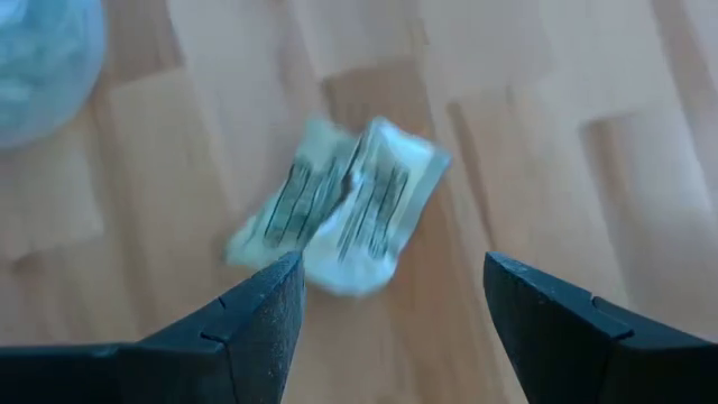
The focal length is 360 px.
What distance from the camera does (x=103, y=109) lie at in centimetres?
13.0

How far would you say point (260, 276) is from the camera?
8.7 centimetres

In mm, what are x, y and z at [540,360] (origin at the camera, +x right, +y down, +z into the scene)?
(38, 34, 78)

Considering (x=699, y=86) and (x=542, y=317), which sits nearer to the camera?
(x=542, y=317)

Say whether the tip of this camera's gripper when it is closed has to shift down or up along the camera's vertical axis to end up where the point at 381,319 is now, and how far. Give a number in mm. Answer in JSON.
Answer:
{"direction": "down", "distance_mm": 24}

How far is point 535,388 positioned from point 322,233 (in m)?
0.076

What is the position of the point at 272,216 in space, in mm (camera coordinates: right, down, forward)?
(-33, 4, 130)

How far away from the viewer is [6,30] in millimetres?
117

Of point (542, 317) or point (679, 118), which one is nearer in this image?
point (542, 317)

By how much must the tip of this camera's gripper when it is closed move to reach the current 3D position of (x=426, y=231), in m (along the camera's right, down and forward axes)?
(0.013, -0.008, 0.026)

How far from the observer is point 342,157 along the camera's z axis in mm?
132

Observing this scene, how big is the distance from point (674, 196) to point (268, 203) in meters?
0.155

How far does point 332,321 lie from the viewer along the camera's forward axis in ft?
0.433

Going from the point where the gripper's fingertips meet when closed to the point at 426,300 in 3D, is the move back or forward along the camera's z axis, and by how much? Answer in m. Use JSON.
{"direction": "forward", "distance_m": 0.025}

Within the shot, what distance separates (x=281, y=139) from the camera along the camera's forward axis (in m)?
0.133

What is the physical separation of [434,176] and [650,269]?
0.092 meters

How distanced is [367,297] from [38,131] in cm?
13.2

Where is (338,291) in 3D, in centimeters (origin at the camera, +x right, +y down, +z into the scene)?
(-1.0, 3.2, 13.2)

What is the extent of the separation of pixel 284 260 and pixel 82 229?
0.084m

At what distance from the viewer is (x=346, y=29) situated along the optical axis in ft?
0.444

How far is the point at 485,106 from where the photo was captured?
0.137 metres

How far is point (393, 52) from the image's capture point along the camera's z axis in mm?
136

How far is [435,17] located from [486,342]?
12.4cm

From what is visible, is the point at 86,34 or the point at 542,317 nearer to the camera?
the point at 542,317

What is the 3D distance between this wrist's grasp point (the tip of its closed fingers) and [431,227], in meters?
0.031
